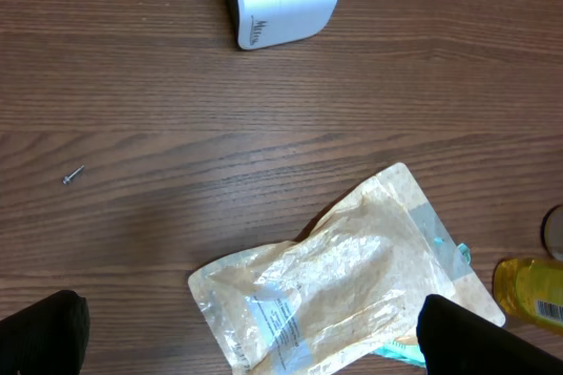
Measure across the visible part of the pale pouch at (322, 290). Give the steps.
Real span ≈ 19.8 cm
Edges: (220, 345), (423, 237)
Apparent span = √((423 − 220)² + (345 − 237)²) = 230 px
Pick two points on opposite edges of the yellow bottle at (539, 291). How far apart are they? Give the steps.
Real span ≈ 6.0 cm
Edges: (539, 259), (539, 326)
Apparent span = 326 − 259 = 67 px
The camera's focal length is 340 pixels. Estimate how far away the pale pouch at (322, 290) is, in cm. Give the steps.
Depth = focal length × real span ÷ apparent span = 340 × 19.8 ÷ 230 = 29.3 cm
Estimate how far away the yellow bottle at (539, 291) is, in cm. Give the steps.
Depth = focal length × real span ÷ apparent span = 340 × 6.0 ÷ 67 = 30.4 cm
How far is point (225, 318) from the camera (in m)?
0.285
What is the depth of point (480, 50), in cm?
36.6
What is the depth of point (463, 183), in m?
0.354
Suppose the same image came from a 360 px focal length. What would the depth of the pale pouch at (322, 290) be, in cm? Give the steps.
Depth = focal length × real span ÷ apparent span = 360 × 19.8 ÷ 230 = 31.0 cm
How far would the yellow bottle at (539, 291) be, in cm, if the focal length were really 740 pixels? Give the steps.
Depth = focal length × real span ÷ apparent span = 740 × 6.0 ÷ 67 = 66.3 cm
